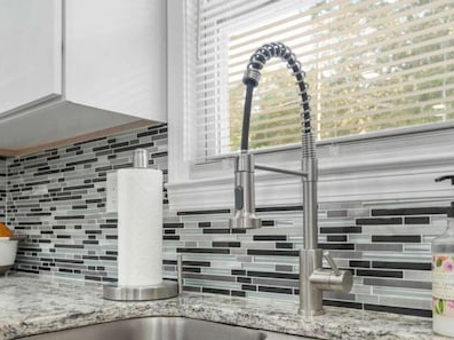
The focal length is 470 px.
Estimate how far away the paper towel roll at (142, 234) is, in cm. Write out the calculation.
Edge pixels: (139, 168), (139, 287)
Actual span ≈ 30.8 cm
Span in the image = 287 - 168 = 119 px
Distance from the camera = focal length × actual span / span in the image = 470 × 30.8 / 119 = 121.6 cm
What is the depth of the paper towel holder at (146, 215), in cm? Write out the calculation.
Edge pixels: (142, 148), (142, 300)
Actual span ≈ 39.7 cm
Span in the image = 300 - 148 = 152 px
Distance from the camera = focal length × actual span / span in the image = 470 × 39.7 / 152 = 122.8 cm
